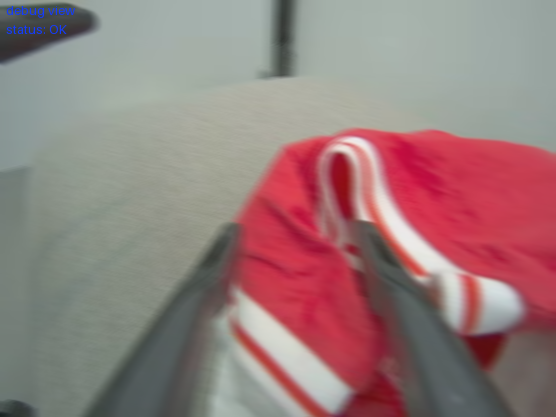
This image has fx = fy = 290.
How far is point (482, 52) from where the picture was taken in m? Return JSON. {"answer_m": 0.531}
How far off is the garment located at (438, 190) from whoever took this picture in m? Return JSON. {"answer_m": 0.111}
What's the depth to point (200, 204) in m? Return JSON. {"answer_m": 0.241}
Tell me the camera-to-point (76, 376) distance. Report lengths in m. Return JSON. {"answer_m": 0.161}
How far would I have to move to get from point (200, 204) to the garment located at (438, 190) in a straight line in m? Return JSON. {"answer_m": 0.182}
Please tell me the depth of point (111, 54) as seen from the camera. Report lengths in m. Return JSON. {"answer_m": 0.715}
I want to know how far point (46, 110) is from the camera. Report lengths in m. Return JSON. {"answer_m": 0.684}
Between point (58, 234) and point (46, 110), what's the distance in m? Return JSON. {"answer_m": 0.647}
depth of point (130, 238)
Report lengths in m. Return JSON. {"answer_m": 0.220}
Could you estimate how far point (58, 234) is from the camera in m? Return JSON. {"answer_m": 0.229}
